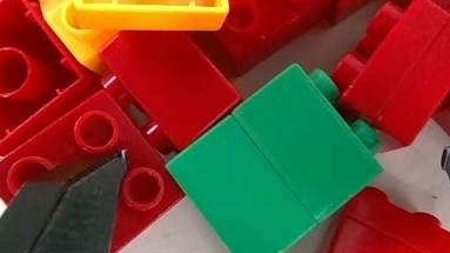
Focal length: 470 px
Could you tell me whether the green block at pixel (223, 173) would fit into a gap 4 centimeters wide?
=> Yes.
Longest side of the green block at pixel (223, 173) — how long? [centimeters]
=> 3.0
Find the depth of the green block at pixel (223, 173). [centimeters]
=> 10.1
